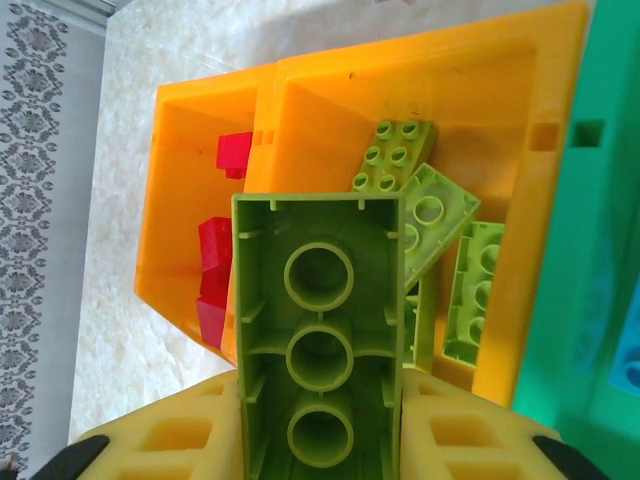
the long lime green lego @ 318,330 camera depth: 7.7 cm
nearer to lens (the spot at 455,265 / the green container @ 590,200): the green container @ 590,200
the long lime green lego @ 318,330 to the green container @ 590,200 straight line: 7.2 cm
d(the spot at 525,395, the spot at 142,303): 42.8 cm
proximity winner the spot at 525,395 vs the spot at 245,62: the spot at 525,395
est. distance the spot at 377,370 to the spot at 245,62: 31.1 cm
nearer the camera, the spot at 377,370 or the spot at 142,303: the spot at 377,370
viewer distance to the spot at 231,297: 18.9 cm
